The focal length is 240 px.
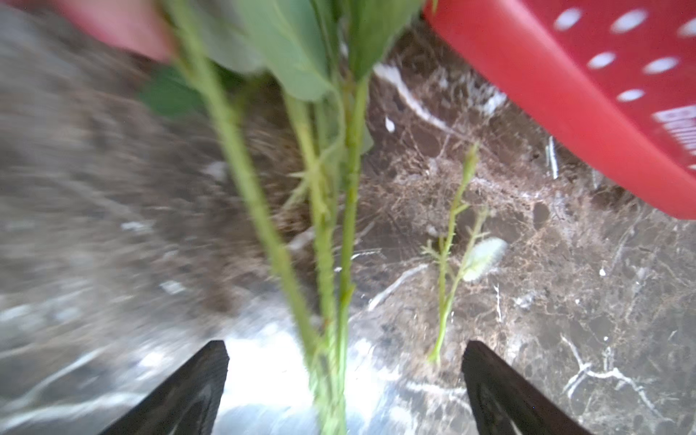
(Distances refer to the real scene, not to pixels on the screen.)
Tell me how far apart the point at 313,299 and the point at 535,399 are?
0.294 feet

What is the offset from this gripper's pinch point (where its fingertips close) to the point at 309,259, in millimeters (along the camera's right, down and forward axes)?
(-17, -31, 26)

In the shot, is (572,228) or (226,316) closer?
(226,316)

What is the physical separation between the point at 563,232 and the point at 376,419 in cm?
17.3

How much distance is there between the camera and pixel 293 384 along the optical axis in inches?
4.96

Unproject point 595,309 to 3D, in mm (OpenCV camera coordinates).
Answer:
(200, 68, 193)

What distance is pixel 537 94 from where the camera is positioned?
11.9 centimetres

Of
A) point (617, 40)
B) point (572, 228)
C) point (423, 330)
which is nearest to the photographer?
point (617, 40)

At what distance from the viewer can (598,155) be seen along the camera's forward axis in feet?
0.468

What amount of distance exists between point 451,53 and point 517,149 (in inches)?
2.74

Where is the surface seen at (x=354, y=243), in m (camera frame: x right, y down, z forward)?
(0.006, 0.013, 0.127)

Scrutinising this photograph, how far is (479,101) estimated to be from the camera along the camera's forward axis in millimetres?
140

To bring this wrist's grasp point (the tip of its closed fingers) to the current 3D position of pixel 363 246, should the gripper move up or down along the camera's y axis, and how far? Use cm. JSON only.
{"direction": "up", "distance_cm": 3.6}

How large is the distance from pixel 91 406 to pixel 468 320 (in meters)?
0.194

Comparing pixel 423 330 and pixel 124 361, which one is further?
pixel 423 330

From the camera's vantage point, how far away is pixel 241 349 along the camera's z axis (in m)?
0.117

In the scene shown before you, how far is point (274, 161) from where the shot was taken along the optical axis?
4.39 inches

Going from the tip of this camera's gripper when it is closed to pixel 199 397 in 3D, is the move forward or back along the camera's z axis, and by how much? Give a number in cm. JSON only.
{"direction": "back", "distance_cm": 1.7}

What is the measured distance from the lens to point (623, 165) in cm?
14.5

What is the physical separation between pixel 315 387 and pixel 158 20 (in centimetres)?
15.6

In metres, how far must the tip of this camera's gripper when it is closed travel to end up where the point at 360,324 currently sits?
0.040

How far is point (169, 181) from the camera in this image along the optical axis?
0.100 meters

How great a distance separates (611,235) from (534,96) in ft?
0.491

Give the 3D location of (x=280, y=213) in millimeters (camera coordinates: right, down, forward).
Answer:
(-30, -2, 115)

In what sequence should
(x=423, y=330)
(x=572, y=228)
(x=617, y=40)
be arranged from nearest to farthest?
(x=617, y=40), (x=423, y=330), (x=572, y=228)

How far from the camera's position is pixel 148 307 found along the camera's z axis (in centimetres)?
10.3

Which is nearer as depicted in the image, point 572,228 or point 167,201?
point 167,201
